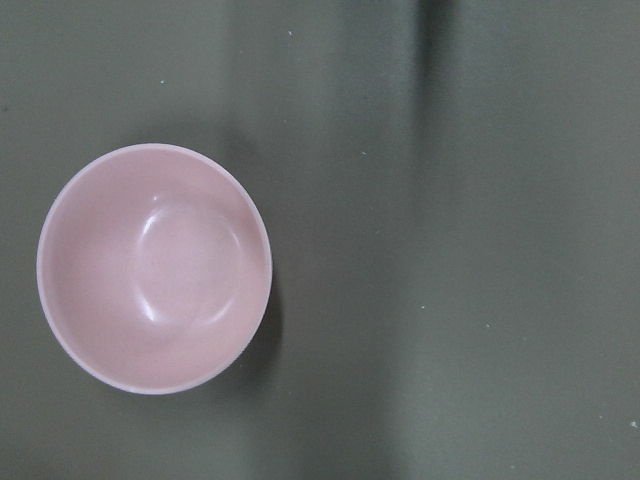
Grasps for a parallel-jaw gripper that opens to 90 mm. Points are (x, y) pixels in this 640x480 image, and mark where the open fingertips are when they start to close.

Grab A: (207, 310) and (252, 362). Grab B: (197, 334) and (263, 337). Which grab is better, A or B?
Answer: A

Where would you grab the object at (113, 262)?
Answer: [[215, 232], [253, 162]]

